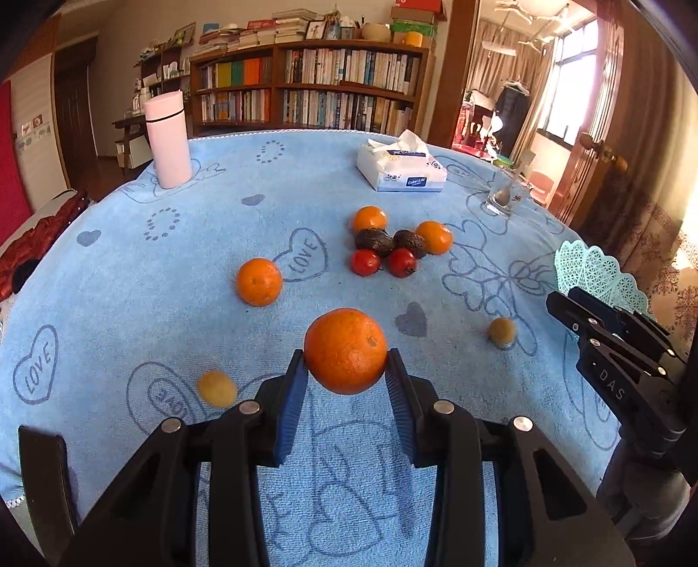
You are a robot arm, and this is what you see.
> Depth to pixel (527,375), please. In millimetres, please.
198 millimetres
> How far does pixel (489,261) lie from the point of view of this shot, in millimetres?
300 millimetres
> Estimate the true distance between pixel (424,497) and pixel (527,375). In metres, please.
0.147 metres
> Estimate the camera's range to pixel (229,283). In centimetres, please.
23.3 centimetres
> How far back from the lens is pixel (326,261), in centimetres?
26.9 centimetres
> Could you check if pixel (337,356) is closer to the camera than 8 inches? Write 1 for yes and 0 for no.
1
